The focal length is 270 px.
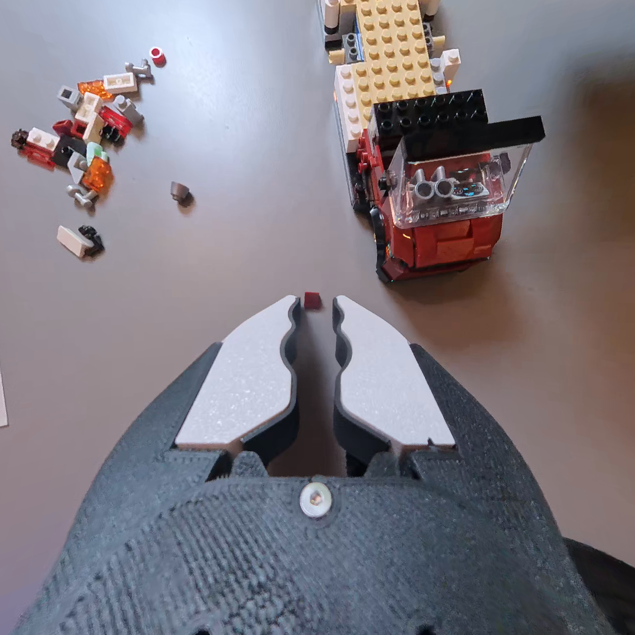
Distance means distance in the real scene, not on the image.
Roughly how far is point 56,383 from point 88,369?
0.059ft

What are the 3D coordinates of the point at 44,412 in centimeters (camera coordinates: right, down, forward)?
(-14.4, 5.0, 14.1)

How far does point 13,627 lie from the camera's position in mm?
133

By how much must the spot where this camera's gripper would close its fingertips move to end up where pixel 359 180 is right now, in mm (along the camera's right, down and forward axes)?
(23, -64, -2)

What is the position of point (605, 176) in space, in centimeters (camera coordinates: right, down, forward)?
(16.6, -8.1, 15.4)

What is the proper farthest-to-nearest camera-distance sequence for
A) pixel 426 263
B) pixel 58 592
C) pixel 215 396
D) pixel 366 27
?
pixel 366 27
pixel 426 263
pixel 215 396
pixel 58 592

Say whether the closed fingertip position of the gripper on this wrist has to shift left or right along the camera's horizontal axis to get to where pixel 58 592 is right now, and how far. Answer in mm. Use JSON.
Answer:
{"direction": "left", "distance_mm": 40}

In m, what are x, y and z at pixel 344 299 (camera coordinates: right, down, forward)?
(0.012, -0.008, 0.121)

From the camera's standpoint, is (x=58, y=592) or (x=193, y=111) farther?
(x=193, y=111)

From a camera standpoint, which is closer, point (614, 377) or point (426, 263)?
point (426, 263)

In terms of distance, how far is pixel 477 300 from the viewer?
5.85 inches

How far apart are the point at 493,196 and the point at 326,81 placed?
0.396 feet

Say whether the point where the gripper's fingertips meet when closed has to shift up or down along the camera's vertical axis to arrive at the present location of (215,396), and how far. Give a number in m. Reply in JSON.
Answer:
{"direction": "down", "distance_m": 0.031}

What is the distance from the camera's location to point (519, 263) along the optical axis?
0.150 m

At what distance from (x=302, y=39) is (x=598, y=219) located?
0.201 m

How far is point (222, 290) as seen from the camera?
14.7 cm

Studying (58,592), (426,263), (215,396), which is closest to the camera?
(58,592)

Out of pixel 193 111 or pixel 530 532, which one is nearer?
pixel 530 532

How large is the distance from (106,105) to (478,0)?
229mm

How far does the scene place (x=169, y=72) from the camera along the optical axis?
0.510ft

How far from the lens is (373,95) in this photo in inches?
5.35

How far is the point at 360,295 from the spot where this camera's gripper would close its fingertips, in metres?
0.025

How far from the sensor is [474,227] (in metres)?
0.113

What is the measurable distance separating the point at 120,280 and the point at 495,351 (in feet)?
0.690

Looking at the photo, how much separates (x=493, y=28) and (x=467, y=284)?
157 millimetres

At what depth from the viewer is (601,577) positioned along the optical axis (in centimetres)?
12.2

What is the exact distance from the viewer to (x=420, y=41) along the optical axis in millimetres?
136
